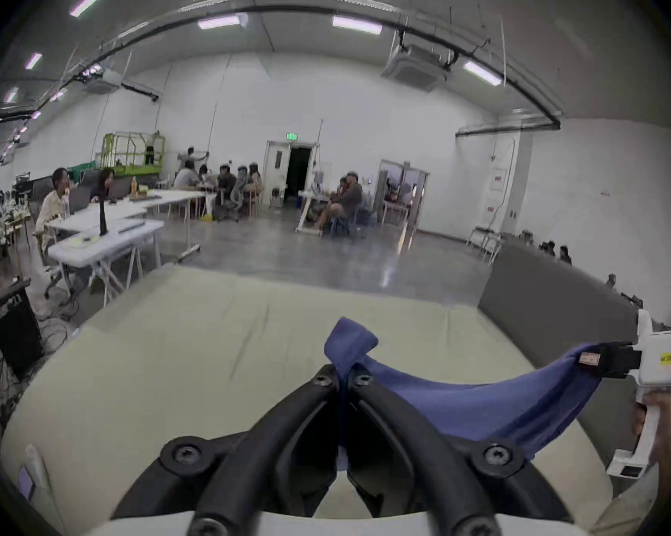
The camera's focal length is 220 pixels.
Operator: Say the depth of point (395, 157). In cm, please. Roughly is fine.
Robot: Around 606 centimetres.
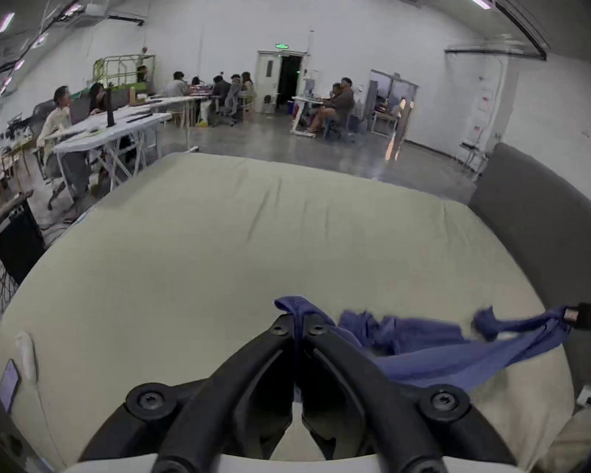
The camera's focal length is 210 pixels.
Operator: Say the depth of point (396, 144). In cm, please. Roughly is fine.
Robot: Around 527 centimetres.
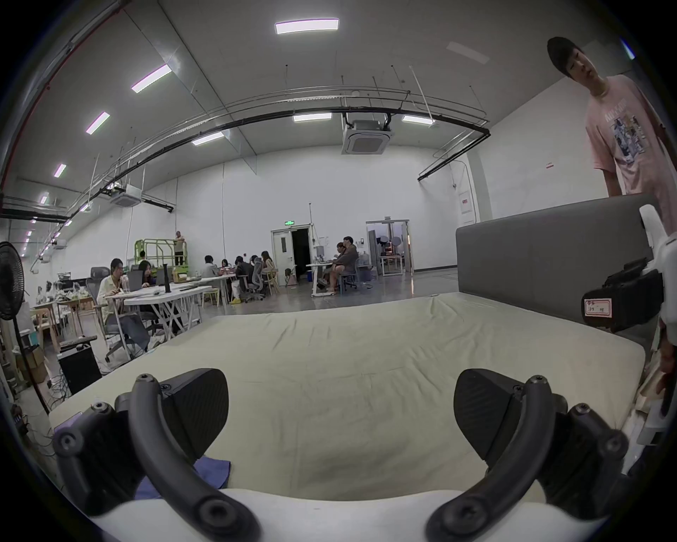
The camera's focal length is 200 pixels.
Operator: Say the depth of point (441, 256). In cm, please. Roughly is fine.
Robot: Around 738 centimetres.
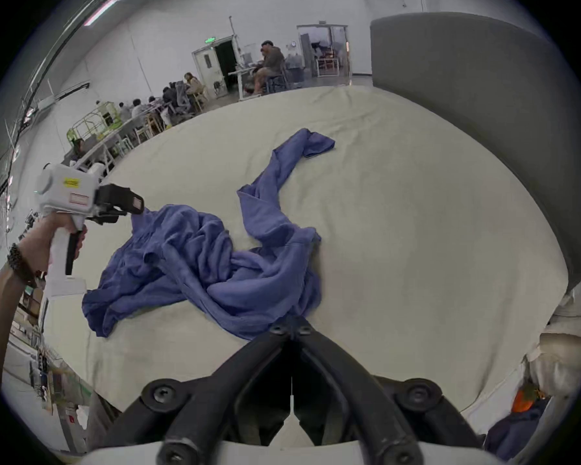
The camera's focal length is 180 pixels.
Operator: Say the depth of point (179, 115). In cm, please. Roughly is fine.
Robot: Around 336 centimetres.
